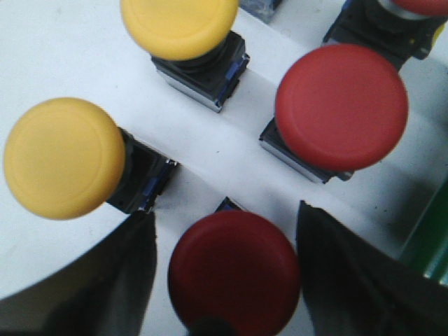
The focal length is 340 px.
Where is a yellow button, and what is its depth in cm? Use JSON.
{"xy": [64, 160], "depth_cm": 10.4}
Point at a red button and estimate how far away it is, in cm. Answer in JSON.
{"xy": [341, 101], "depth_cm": 9.9}
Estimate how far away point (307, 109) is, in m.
0.100
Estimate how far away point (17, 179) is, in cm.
10.4
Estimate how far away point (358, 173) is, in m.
0.169
